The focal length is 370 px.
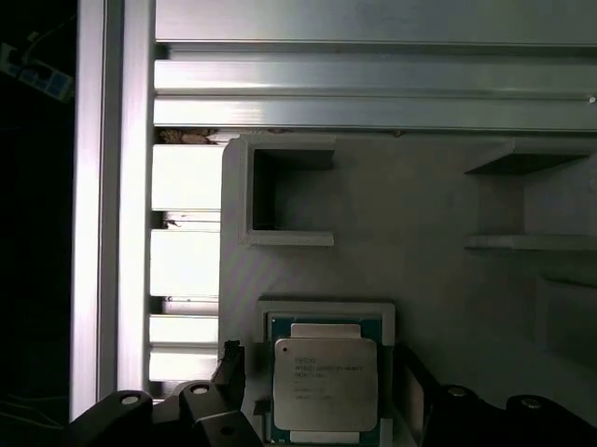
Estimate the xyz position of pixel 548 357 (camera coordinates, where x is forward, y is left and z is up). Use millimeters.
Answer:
(162, -112, -56)

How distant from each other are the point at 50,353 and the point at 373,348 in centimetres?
114.5

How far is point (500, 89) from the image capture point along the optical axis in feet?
0.560

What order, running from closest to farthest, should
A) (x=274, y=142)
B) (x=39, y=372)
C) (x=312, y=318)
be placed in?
(x=274, y=142)
(x=312, y=318)
(x=39, y=372)

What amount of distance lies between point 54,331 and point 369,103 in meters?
1.133

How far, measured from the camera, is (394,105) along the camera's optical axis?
172mm

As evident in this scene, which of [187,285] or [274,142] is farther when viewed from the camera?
[187,285]

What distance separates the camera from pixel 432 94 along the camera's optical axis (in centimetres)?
17.2

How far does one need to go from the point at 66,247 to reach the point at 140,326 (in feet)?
3.247

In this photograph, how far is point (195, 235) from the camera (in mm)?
172

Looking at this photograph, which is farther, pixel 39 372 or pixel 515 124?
pixel 39 372

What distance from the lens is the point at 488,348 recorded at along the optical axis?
0.163 m

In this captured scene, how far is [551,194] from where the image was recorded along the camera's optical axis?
14.6cm

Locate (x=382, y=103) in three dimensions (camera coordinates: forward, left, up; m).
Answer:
(0.172, -0.040, 0.059)

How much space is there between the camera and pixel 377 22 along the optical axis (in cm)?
17.2

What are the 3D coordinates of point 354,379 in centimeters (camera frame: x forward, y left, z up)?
(14.9, -2.3, -6.0)

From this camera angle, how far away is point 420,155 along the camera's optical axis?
0.165 metres

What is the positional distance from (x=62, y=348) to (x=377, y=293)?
1118mm

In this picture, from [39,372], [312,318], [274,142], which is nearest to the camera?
[274,142]

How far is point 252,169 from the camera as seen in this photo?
0.128m

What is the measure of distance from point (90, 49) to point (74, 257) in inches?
3.89

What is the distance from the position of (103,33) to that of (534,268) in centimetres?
22.7
